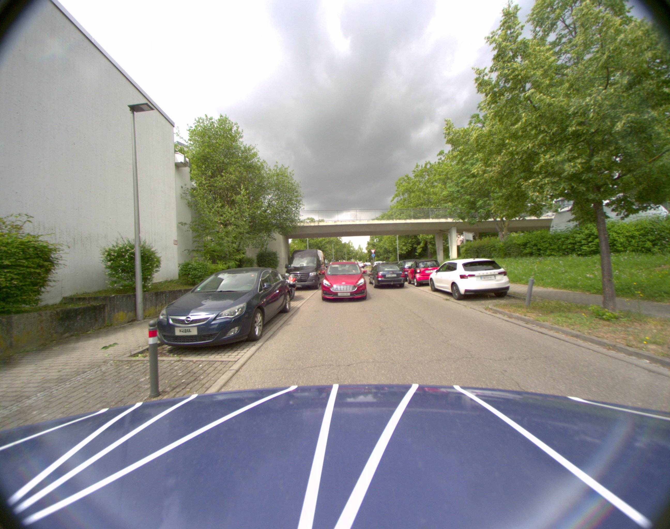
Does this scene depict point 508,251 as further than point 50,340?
Yes

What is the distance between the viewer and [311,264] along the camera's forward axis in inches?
618

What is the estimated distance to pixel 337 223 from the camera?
79.1ft

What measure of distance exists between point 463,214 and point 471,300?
42.1 ft

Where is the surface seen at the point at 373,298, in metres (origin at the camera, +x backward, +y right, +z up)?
(-10.78, 1.72, -1.43)

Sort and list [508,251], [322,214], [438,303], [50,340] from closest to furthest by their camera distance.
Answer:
[50,340]
[438,303]
[508,251]
[322,214]

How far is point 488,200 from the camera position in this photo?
1553cm

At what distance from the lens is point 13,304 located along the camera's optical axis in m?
4.30

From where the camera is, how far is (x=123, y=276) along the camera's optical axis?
6660mm

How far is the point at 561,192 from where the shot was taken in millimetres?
4234

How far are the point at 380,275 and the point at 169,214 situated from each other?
10422 mm

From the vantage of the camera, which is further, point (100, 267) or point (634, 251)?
point (634, 251)

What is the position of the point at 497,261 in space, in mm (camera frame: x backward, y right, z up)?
(-15701, 10795, 398)

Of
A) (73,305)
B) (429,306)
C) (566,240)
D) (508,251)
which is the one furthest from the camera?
(508,251)

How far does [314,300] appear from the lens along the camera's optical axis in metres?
10.8

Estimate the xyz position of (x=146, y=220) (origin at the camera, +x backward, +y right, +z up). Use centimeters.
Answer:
(-908, -732, 179)

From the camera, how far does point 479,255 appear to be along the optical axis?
18335mm

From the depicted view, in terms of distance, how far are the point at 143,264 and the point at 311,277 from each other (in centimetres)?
814

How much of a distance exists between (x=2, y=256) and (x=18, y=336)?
1478mm

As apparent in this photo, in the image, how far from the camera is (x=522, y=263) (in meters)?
13.1

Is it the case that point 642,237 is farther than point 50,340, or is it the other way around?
point 642,237

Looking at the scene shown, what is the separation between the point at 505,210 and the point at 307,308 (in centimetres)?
684

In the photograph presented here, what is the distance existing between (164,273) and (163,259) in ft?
1.93
